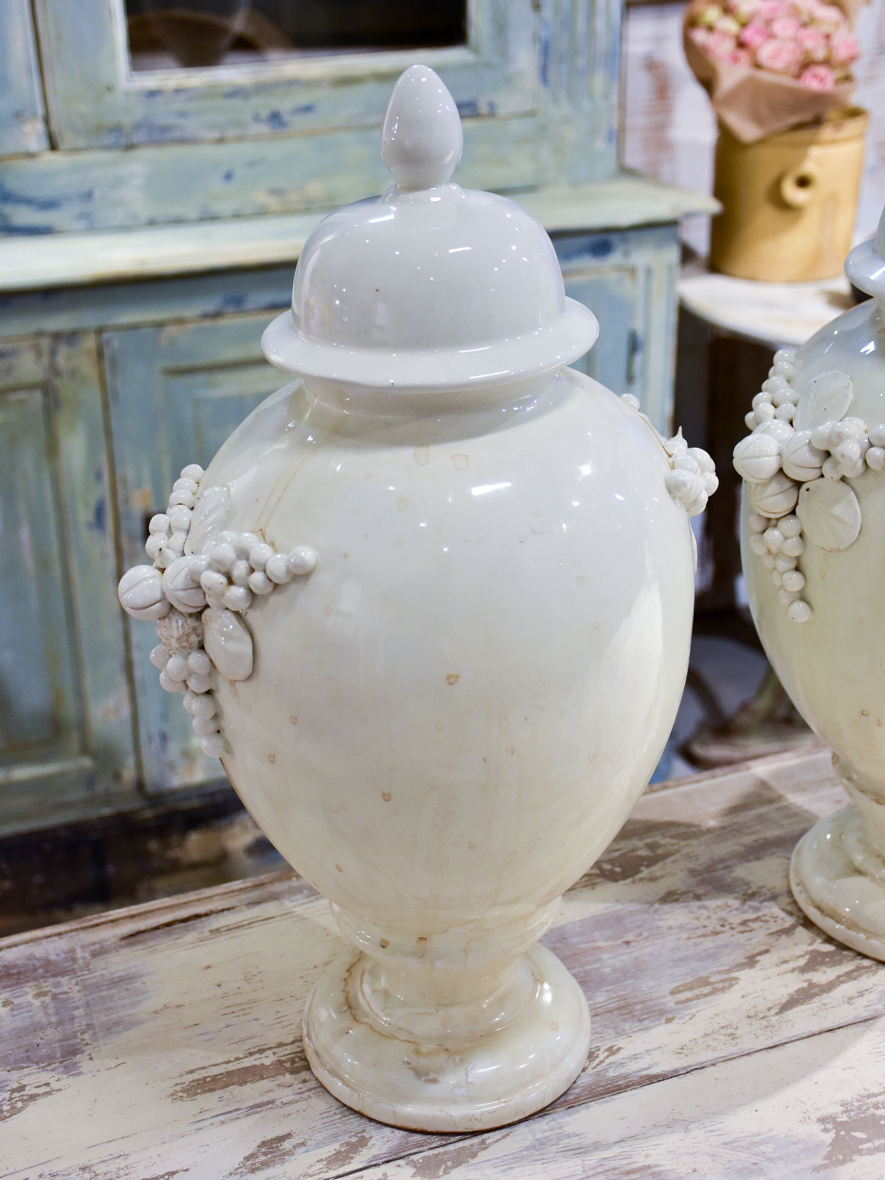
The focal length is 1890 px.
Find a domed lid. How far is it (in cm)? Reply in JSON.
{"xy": [427, 274], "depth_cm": 102.6}
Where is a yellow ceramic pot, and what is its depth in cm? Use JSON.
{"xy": [788, 200], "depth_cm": 218.4}
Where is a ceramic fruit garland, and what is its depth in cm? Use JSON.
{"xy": [203, 596], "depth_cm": 106.6}
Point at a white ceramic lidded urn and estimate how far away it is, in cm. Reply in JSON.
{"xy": [434, 628], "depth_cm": 101.3}
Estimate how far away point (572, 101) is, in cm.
198.1
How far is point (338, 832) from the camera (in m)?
1.077
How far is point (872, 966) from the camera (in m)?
1.312
